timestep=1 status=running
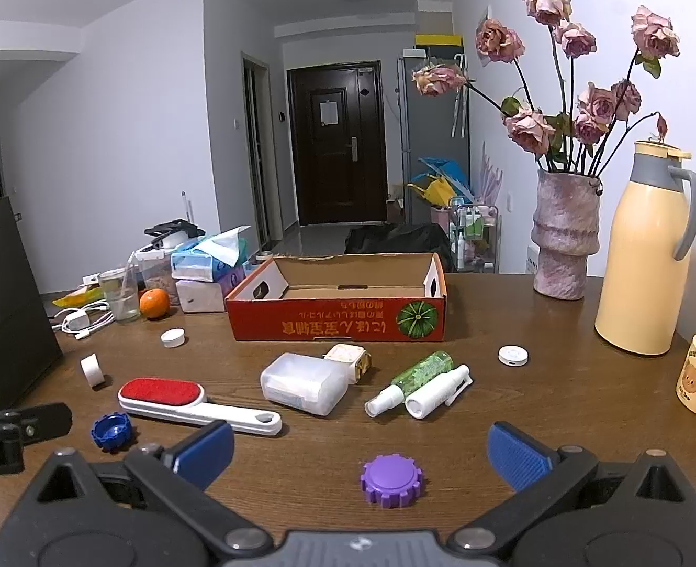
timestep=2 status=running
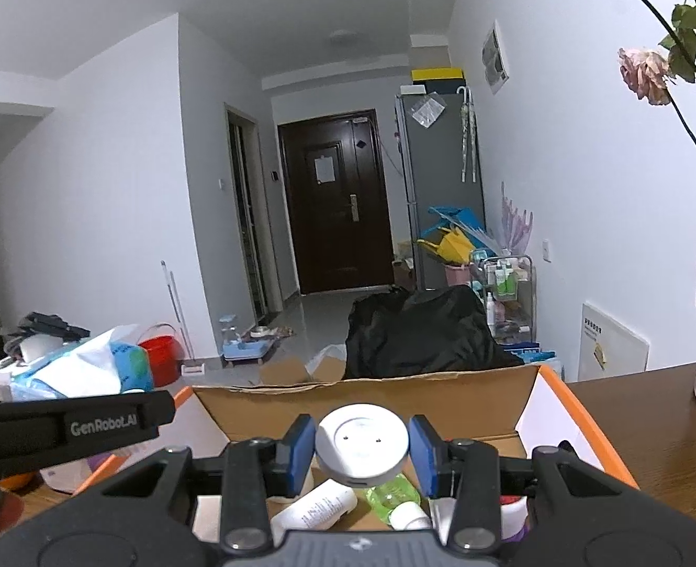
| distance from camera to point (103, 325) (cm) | 264.4 |
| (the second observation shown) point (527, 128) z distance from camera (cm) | 153.4 |
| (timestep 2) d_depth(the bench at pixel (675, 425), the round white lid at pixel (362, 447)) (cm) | 12.8 |
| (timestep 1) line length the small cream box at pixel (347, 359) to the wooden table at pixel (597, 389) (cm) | 32.0 |
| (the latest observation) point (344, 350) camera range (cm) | 221.7 |
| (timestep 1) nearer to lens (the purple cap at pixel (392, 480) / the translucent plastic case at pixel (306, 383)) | purple cap |
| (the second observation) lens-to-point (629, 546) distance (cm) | 3.9 |
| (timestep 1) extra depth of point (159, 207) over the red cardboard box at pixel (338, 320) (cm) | 233.3 |
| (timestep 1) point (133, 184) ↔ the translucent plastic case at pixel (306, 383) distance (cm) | 313.5 |
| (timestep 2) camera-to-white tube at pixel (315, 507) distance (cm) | 22.4 |
